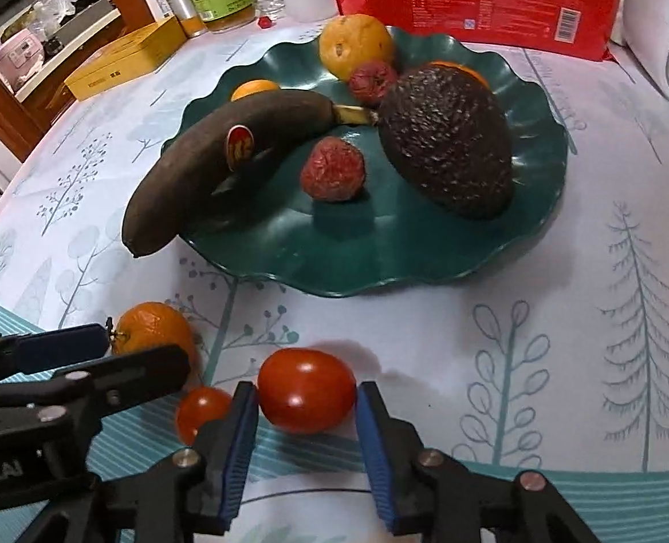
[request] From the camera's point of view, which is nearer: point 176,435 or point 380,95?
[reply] Point 176,435.
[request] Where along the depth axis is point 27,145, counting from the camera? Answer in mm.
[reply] The camera is 764 millimeters from point 27,145.
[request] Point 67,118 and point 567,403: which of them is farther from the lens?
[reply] Probably point 67,118.
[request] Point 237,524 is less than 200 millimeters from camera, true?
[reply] Yes
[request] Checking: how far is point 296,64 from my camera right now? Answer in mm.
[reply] I'd estimate 240 millimeters.
